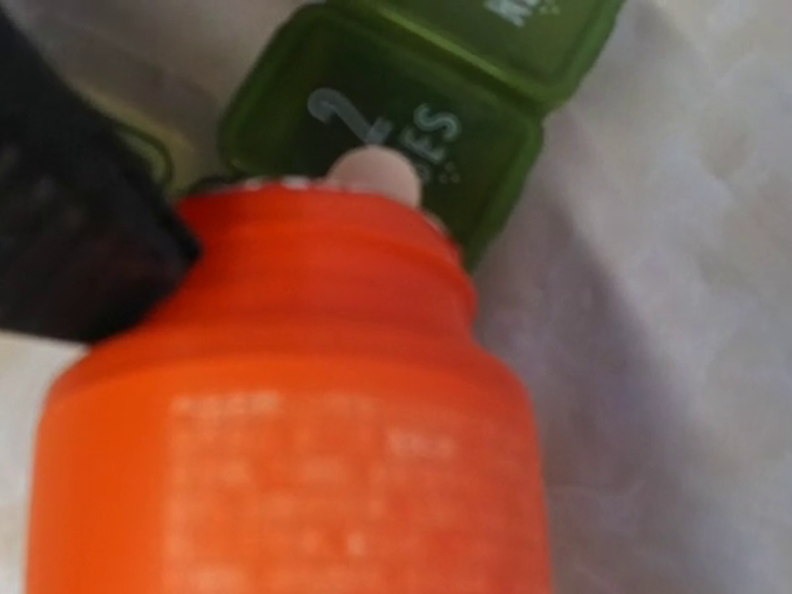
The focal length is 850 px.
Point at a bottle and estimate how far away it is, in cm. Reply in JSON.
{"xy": [289, 574], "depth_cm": 5.9}
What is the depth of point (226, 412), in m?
0.063
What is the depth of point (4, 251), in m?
0.066
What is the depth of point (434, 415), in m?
0.065
